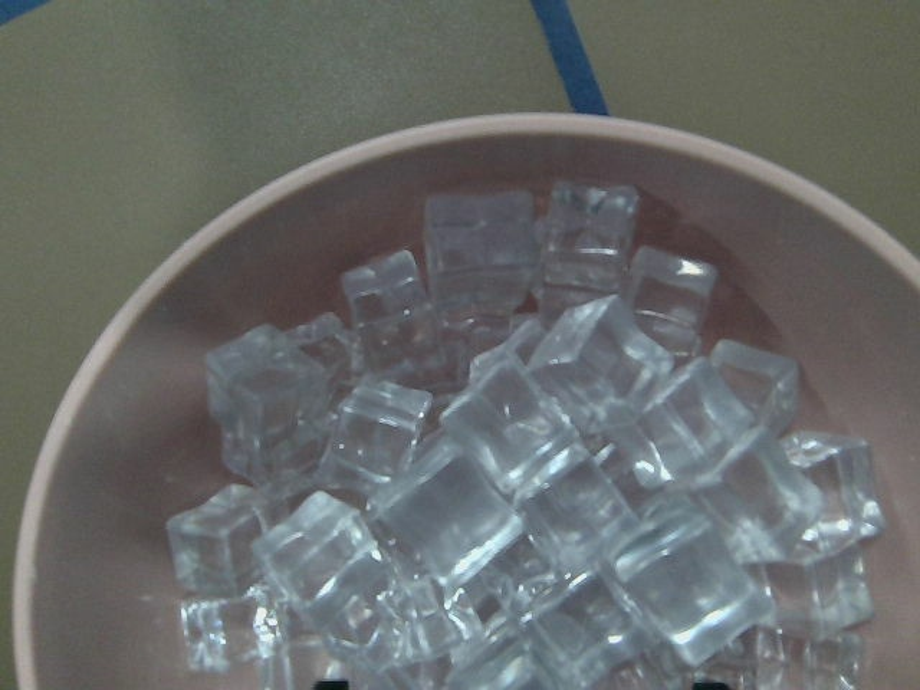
how far away is the ice @ (212,535) from the camera in this shot
Use meters. Approx. 0.169 meters
I'm curious how wide the ice @ (212,535) is. Use meters. Approx. 0.021 meters
